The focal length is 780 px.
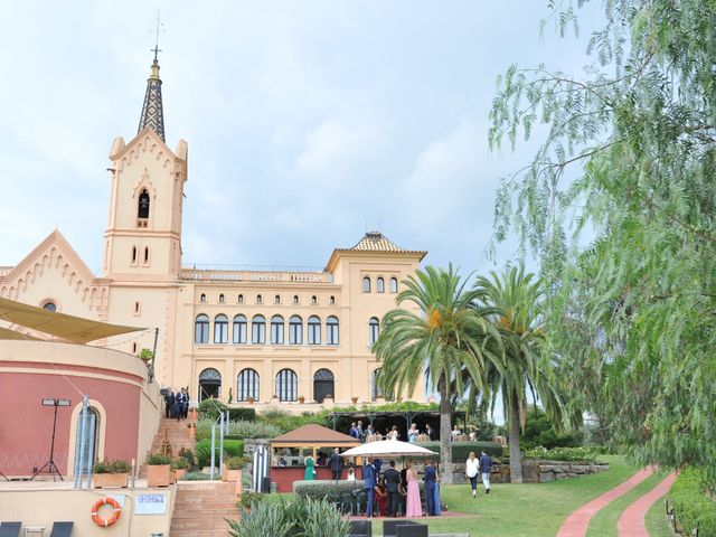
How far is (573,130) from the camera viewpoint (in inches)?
297

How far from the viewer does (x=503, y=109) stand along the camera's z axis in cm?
784

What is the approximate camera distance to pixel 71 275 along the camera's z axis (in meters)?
46.2

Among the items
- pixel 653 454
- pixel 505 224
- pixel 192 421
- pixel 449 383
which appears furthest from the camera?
pixel 192 421

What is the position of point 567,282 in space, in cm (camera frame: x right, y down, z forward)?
(187, 12, 698)

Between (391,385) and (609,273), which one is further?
(391,385)

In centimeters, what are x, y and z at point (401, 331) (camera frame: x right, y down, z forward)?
(157, 231, 2856)

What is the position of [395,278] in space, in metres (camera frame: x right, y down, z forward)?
(2.43, 0.62, 50.66)

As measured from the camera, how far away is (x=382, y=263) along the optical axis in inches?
1991

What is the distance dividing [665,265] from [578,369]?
12.8 feet

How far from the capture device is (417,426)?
41.9 m

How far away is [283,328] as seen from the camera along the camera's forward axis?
4916 cm

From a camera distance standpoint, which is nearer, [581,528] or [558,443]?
[581,528]

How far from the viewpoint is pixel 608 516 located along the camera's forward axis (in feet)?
63.9

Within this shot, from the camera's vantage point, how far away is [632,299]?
22.3ft

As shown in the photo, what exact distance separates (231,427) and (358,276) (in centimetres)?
1795

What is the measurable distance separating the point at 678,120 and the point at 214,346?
43035mm

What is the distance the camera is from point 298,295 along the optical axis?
49531mm

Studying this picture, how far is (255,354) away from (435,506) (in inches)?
1167

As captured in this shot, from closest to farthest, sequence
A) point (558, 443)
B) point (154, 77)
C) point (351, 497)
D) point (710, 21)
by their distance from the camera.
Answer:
point (710, 21) → point (351, 497) → point (558, 443) → point (154, 77)

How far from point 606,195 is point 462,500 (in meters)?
17.0

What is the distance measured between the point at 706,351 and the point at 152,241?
4432 centimetres

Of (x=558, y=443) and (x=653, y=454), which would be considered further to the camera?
(x=558, y=443)
